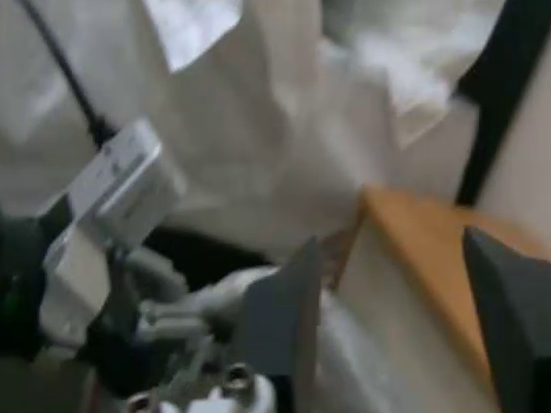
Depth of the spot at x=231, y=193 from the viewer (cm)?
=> 59.1
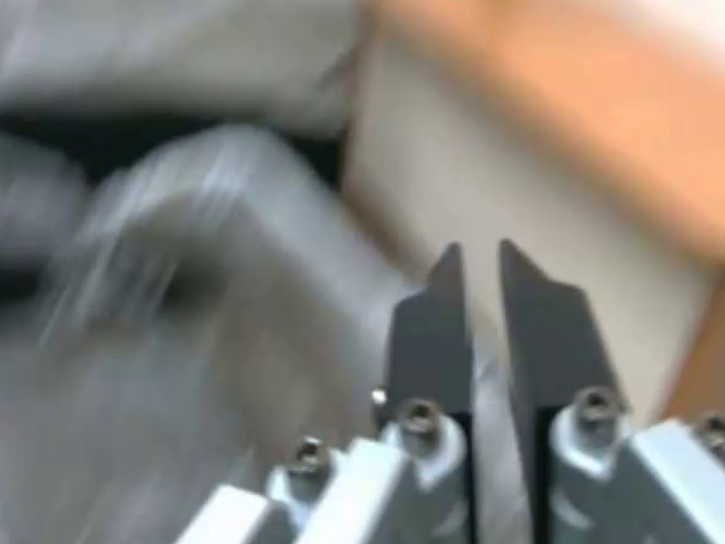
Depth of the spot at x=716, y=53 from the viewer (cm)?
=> 57.8
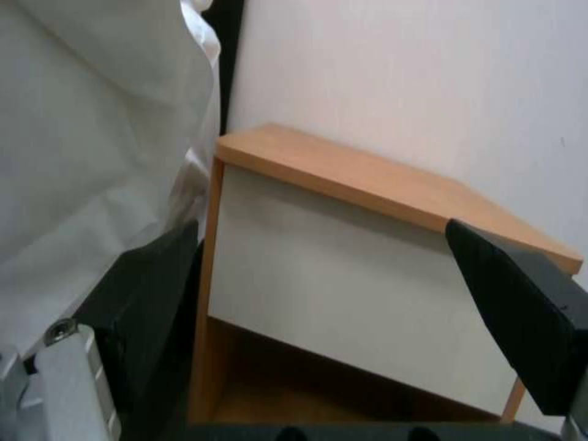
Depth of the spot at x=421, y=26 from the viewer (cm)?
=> 55.0
